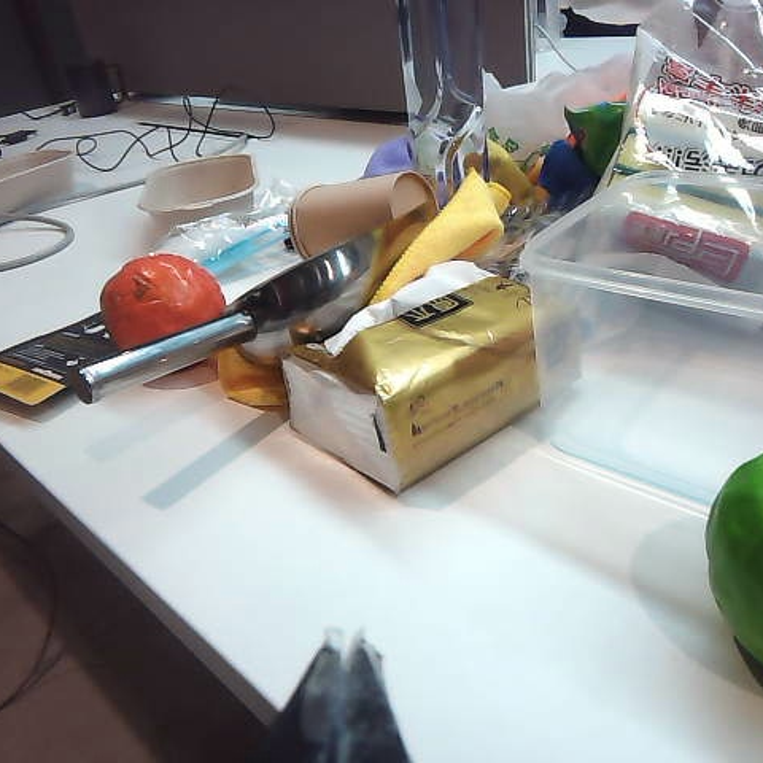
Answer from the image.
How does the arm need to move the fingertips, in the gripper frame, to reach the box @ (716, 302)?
4.8 inches to the right; 0.1 inches up; 6.7 inches forward
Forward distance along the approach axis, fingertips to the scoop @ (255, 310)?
around 12.1 inches
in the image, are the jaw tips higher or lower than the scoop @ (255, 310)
lower
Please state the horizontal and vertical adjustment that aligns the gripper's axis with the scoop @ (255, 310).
3.0 inches to the left; 1.9 inches down
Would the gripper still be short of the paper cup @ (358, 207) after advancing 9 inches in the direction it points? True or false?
true
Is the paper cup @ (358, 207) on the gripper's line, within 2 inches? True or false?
true
